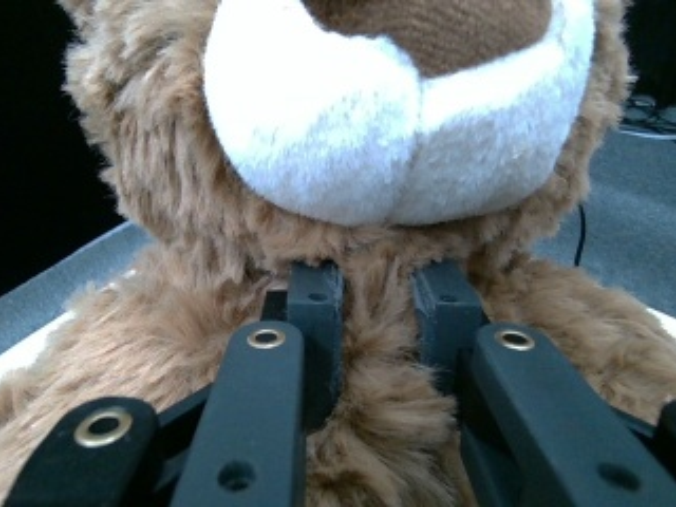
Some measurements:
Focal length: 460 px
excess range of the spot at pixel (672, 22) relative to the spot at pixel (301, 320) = 1.48 m.
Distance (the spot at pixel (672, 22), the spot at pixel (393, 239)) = 2.01 m.
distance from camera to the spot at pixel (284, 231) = 0.09 m.
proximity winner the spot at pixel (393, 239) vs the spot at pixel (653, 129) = The spot at pixel (393, 239).
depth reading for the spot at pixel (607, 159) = 1.56 m.
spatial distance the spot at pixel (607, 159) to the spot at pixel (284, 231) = 1.75 m.
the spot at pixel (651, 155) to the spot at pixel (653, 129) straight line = 0.17 m.
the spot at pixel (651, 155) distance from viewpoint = 1.54 m.
